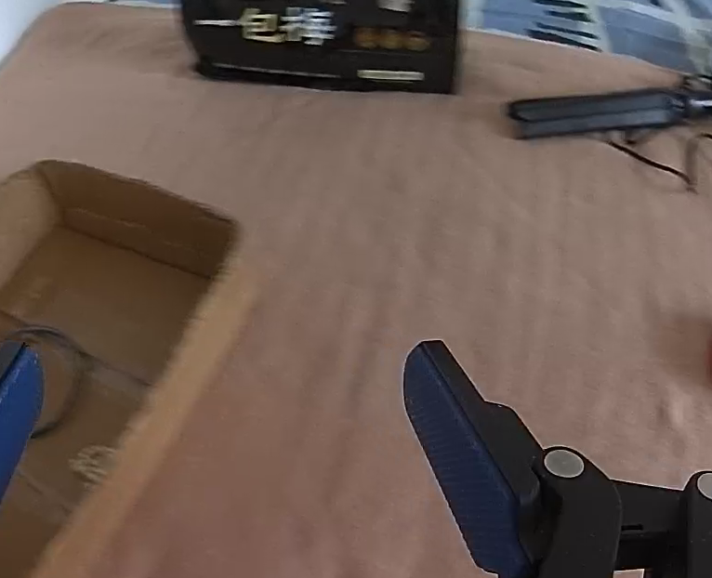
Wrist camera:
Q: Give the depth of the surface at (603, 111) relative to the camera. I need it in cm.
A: The camera is 41.7 centimeters from the surface at (603, 111).
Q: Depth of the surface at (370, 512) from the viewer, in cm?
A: Approximately 26.4 centimeters.
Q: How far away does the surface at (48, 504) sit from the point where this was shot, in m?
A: About 0.249 meters from the camera.
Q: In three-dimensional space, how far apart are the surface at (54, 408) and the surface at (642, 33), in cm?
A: It comes to 66.4 centimeters.
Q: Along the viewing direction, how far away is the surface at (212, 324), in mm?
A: The surface at (212, 324) sits about 271 millimeters away.
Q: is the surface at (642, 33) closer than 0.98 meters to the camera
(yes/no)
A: Yes.
